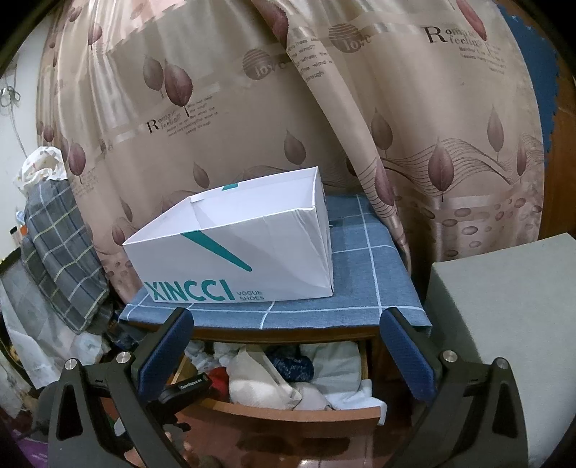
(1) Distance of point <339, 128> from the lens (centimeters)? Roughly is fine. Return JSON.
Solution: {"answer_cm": 33}
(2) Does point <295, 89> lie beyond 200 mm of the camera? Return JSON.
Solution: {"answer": true}
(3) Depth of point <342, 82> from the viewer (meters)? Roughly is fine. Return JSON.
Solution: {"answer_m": 0.28}
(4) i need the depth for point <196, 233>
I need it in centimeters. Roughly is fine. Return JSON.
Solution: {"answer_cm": 23}
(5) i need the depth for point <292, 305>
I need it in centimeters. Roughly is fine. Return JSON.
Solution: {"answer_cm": 26}
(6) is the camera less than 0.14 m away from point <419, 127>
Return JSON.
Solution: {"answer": false}
